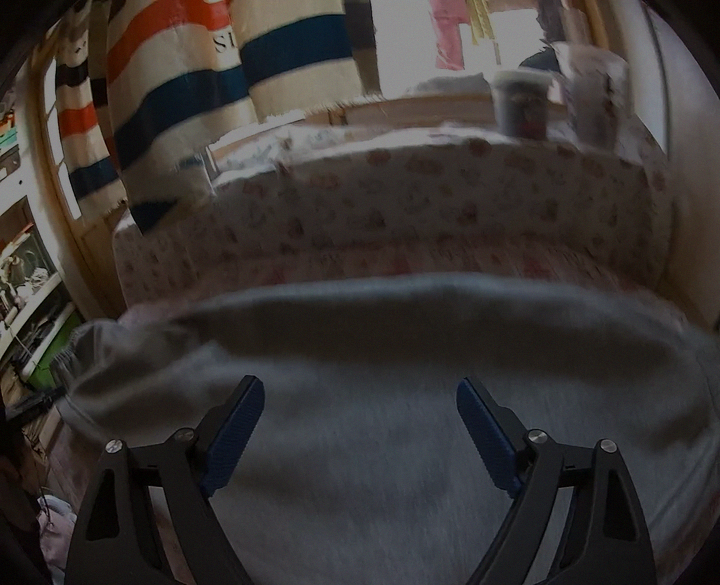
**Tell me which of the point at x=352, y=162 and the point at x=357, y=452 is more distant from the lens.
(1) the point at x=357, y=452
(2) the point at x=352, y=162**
2

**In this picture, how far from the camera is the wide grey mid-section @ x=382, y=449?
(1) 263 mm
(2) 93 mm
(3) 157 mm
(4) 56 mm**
3

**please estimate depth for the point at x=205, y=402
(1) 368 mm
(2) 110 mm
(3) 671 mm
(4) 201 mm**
4

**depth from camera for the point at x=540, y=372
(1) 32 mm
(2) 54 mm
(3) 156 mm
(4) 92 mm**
3

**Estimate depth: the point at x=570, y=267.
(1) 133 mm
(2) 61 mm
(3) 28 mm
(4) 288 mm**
4

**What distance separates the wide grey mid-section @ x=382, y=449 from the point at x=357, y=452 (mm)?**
17 mm.

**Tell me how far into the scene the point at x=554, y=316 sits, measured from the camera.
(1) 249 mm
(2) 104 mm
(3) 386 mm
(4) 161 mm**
4

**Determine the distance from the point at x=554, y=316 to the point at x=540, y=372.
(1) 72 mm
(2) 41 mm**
2

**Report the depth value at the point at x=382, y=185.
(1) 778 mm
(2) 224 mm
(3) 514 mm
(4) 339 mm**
4

